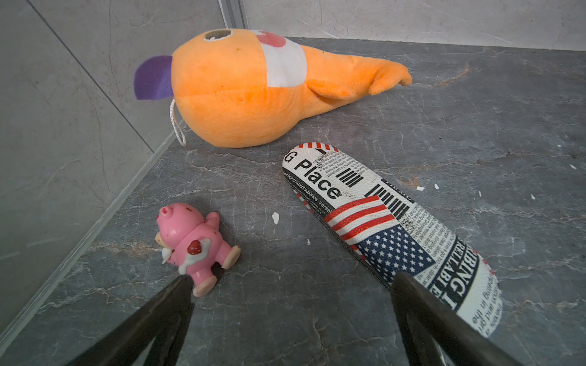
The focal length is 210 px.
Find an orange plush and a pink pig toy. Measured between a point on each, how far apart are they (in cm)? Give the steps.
Orange plush: at (245, 81), depth ≈ 14.9 cm
Pink pig toy: at (188, 237), depth ≈ 13.8 cm
Offset across the image ≈ 10.9 cm
Depth offset = 14.9 − 13.8 = 1.1 cm
Straight-line distance = √(offset across the image² + depth offset²) = √(10.9² + 1.1²) = 11.0 cm
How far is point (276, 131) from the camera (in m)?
0.185
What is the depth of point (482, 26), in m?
0.307
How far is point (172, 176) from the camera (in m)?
0.206
